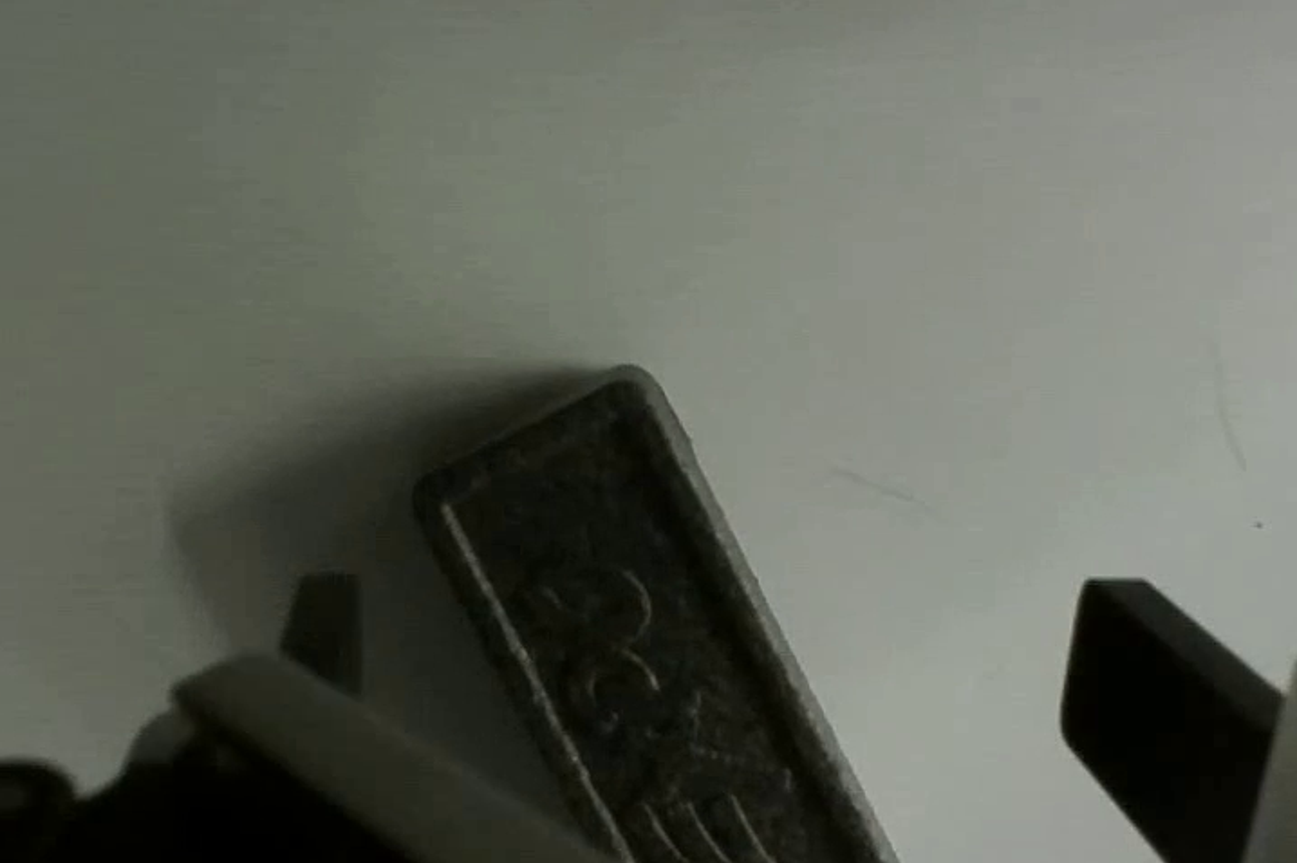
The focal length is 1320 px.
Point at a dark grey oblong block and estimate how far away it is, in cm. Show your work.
Position in the image: (571, 517)
Edges: (541, 749), (778, 630)
Size in pixels = √((778 - 541)² + (749 - 630)²) = 265 px
Physical size ≈ 4.9 cm
Depth = focal length · physical size / size in pixels = 1320 · 4.9 / 265 = 24.4 cm
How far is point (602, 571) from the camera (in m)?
0.245
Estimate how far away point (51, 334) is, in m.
0.281
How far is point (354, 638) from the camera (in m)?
0.143
